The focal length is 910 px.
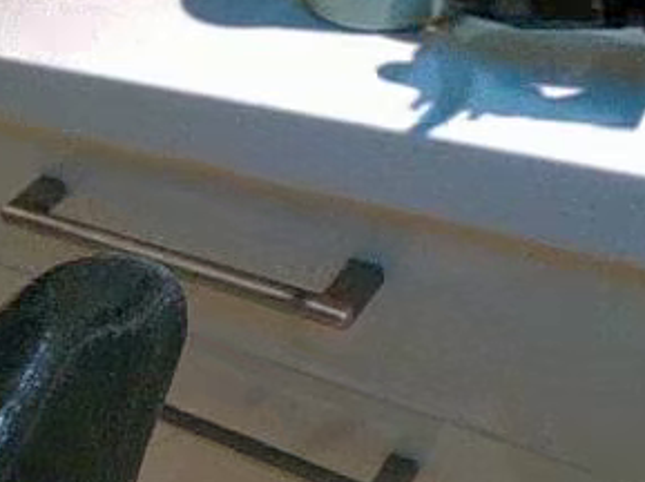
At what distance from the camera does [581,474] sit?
35.4 centimetres

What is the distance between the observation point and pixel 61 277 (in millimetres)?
87

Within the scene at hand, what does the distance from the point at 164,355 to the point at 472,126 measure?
196 mm

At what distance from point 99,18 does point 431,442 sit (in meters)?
0.231

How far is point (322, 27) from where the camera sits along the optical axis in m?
0.346

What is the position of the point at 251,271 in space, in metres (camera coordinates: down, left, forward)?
(0.013, 0.029, 0.377)

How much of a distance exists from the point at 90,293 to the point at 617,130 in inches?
8.24

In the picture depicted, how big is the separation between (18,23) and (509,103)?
0.744ft

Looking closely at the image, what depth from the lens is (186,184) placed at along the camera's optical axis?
1.194 feet

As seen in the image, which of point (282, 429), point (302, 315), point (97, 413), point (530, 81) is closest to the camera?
point (97, 413)

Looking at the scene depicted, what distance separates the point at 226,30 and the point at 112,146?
68 mm

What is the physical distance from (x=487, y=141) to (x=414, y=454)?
19.1 centimetres

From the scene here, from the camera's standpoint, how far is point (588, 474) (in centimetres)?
35.2

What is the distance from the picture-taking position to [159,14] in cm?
37.8

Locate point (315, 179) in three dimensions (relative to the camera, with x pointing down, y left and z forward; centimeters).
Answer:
(-2.1, 0.2, 31.8)

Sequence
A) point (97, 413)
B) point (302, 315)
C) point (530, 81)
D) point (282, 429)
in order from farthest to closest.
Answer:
1. point (282, 429)
2. point (302, 315)
3. point (530, 81)
4. point (97, 413)

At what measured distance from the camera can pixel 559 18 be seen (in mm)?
274

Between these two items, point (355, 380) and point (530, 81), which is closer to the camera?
point (530, 81)

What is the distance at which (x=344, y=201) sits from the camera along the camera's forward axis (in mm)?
321

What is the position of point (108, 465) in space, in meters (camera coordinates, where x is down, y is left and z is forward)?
(0.020, 0.019, 0.083)

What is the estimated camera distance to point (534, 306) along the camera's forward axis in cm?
30.5

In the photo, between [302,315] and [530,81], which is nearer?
[530,81]

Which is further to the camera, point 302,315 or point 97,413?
point 302,315
